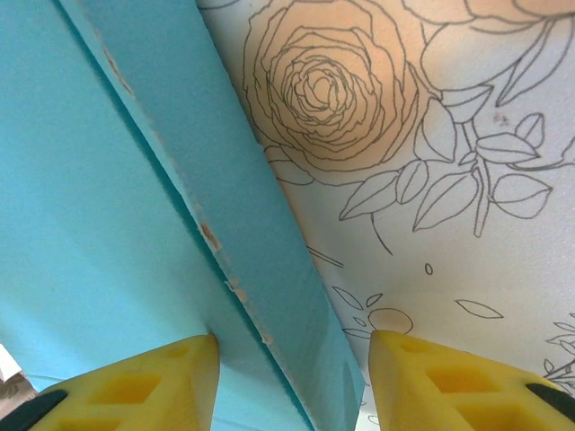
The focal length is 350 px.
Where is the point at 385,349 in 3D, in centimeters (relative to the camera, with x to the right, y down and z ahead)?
(2.2, 3.1, 8.0)

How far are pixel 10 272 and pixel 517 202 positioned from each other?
0.523 feet

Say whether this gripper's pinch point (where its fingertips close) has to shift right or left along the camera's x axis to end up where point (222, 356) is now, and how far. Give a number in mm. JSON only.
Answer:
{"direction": "left", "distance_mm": 19}

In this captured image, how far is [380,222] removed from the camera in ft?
0.27

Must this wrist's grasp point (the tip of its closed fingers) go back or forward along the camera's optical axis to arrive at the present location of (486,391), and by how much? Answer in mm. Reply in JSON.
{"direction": "back", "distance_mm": 28}

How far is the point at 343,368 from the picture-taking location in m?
0.11

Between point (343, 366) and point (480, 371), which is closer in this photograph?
point (480, 371)

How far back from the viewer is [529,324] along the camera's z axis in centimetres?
7.7

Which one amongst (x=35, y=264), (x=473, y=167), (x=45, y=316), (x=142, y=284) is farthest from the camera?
(x=45, y=316)

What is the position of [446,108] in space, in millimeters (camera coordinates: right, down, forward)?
(28, -19, 62)

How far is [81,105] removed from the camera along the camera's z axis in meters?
0.06

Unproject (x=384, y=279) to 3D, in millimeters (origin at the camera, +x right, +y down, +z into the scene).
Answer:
(24, 17, 90)

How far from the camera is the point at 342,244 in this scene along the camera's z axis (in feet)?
0.30

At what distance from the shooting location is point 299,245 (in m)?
0.09

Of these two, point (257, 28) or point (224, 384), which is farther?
point (224, 384)

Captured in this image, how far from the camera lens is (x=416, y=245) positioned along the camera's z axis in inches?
3.16

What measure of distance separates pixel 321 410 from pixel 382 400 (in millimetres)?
21

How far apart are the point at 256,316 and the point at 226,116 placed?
44 mm

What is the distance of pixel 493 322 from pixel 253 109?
0.07 meters

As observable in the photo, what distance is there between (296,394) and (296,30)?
0.08m

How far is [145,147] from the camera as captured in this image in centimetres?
6.2

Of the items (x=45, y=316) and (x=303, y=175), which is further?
(x=45, y=316)

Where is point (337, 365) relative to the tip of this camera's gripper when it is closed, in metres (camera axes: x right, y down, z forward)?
(0.013, 0.009, 0.011)

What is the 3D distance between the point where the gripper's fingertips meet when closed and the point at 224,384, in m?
0.03

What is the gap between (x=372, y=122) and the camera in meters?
0.07

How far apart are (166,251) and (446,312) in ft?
0.23

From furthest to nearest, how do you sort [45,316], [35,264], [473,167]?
[45,316], [35,264], [473,167]
